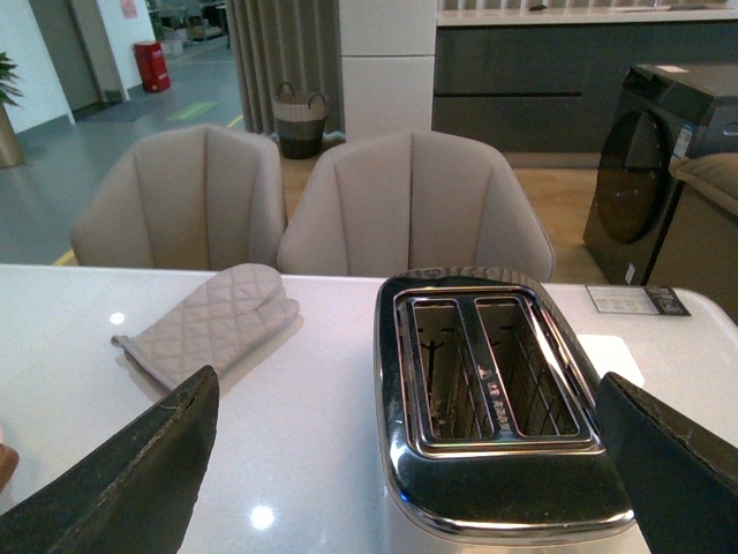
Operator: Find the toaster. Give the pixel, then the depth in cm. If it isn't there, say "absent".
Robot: (496, 404), 29.8 centimeters
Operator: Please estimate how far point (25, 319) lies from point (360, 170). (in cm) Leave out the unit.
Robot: 59.9
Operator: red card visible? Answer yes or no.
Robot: no
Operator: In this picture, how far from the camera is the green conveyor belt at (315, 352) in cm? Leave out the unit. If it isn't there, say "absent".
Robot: absent
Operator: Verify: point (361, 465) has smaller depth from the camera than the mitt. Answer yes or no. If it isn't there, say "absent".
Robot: yes
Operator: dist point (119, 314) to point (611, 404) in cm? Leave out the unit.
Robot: 74.3
